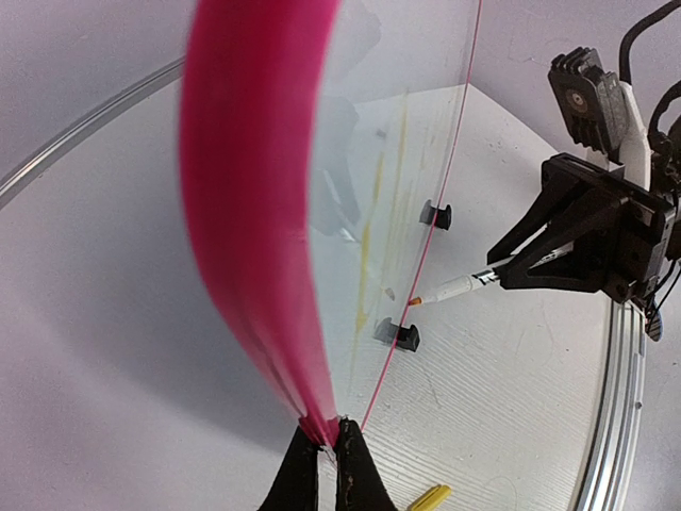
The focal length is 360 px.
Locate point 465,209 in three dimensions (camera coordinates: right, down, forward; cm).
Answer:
(17.0, -5.0, 43.6)

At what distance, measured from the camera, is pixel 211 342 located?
28.2 cm

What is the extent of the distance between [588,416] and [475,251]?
26.3 cm

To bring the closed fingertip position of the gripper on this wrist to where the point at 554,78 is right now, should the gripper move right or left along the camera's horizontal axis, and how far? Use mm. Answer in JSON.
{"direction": "right", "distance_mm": 118}

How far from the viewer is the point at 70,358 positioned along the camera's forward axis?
0.780 feet

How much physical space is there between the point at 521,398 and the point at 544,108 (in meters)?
0.559

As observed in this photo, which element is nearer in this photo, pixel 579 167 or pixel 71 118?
pixel 579 167

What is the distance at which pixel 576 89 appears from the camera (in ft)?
0.473

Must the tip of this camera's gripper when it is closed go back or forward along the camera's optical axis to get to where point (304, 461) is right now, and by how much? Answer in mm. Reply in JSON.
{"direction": "back", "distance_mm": 24}

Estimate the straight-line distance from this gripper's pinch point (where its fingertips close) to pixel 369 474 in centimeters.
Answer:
2.9

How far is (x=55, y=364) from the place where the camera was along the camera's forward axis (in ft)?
0.757

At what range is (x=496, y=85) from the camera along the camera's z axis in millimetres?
622

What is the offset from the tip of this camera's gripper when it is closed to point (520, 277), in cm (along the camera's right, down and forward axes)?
(10.5, -3.6, 8.9)

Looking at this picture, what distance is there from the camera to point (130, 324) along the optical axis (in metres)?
0.268

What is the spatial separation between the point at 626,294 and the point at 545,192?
0.083m

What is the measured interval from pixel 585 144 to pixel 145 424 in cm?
35.6

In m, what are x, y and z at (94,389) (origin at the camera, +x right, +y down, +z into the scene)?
(-0.190, 0.112, 0.233)

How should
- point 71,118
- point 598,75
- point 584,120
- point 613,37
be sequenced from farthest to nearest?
1. point 613,37
2. point 71,118
3. point 584,120
4. point 598,75

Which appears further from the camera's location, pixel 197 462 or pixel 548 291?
pixel 548 291

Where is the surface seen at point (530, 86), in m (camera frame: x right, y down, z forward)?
(0.387, -0.316, 0.585)

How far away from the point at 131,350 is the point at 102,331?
0.103 feet

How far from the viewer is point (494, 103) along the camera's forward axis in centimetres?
61.1

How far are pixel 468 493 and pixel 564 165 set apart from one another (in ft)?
0.948

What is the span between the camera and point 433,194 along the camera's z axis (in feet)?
1.436

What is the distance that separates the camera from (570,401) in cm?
34.2

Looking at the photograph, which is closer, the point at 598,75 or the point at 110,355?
the point at 598,75

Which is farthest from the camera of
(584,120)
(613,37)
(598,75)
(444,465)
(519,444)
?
(613,37)
